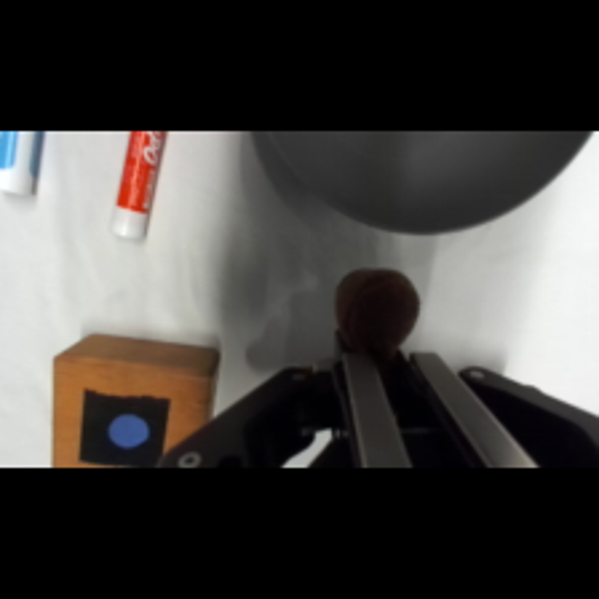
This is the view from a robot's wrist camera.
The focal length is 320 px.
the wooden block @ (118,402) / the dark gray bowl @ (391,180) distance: 21 cm
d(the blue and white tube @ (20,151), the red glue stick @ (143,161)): 7 cm
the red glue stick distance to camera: 18 cm
